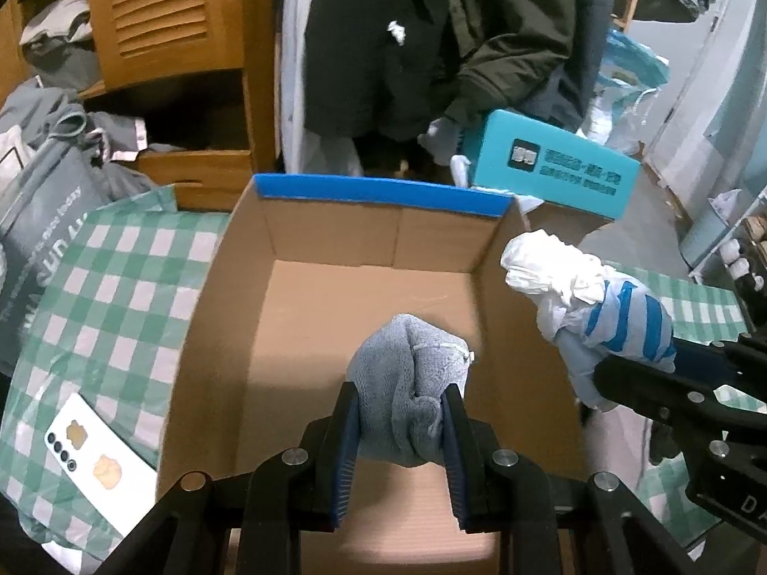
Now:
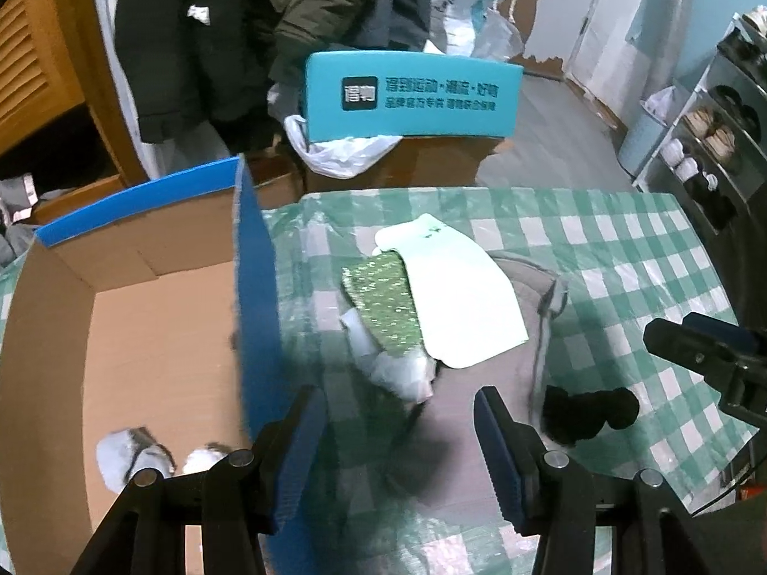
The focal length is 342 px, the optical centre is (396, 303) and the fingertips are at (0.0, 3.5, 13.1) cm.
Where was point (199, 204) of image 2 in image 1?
[456, 218]
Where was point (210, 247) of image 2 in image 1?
[430, 256]
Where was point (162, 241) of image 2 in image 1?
[396, 235]
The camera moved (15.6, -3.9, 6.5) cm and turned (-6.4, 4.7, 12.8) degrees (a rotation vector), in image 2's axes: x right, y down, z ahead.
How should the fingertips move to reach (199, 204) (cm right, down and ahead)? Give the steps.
Match in image 1: (456, 218)
Lens distortion: too large to triangulate
Depth by eye ~ 21.7 cm
Right of the camera ~ -14.8 cm
Down from the camera ~ -7.5 cm
From the fingertips = (right, down, depth) - fingertips = (-14.8, -7.5, 21.7) - (0.0, 3.5, 13.1) = (-14.8, -11.0, 8.6) cm
Is that point where the fingertips would close? no
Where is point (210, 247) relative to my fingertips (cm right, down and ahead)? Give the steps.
Match in image 1: (430, 256)
Lens distortion: too large to triangulate
Depth by eye ~ 26.4 cm
Right of the camera ~ -16.3 cm
Down from the camera ~ -4.9 cm
From the fingertips = (right, down, depth) - fingertips = (-16.3, -4.9, 26.4) - (0.0, 3.5, 13.1) = (-16.3, -8.4, 13.3) cm
Is that point where the fingertips would close? no
